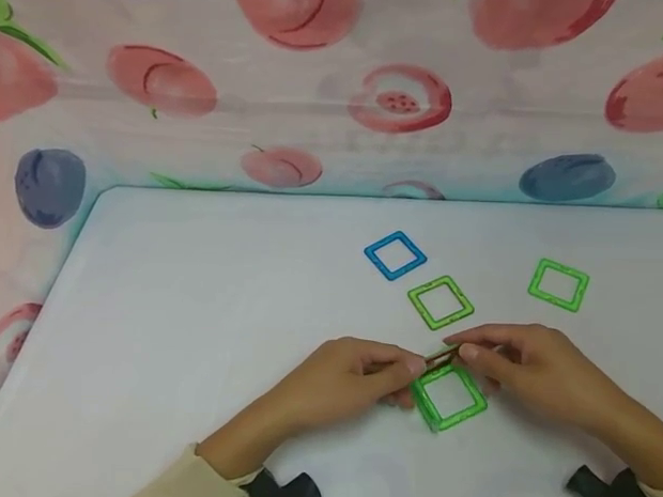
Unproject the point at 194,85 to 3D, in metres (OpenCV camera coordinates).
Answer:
(-0.126, -0.167, 0.464)

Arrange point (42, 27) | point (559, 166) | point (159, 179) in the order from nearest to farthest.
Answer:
point (42, 27) < point (559, 166) < point (159, 179)

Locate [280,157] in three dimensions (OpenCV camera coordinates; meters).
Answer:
(-0.057, -0.113, 0.572)

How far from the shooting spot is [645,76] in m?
0.41

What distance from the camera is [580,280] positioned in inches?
22.21

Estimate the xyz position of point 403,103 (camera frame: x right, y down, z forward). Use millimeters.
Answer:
(67, -151, 467)

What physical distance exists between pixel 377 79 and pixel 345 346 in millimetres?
266

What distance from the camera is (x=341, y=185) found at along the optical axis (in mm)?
624

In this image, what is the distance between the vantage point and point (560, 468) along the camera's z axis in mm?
460

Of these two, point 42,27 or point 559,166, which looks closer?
point 42,27

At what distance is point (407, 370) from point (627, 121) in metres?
0.33

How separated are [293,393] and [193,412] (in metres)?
0.13

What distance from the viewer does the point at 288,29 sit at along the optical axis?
394 millimetres

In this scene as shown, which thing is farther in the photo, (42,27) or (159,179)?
(159,179)

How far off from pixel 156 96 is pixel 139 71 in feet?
0.11

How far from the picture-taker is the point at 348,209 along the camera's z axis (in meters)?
0.67

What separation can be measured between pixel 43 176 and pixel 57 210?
1.94 inches

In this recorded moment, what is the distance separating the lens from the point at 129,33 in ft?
1.36

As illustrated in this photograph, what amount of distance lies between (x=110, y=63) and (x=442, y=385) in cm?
45.8

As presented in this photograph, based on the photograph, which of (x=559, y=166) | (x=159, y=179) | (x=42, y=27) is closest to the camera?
(x=42, y=27)

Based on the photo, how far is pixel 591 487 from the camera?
0.43m

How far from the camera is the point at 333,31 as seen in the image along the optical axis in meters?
0.39
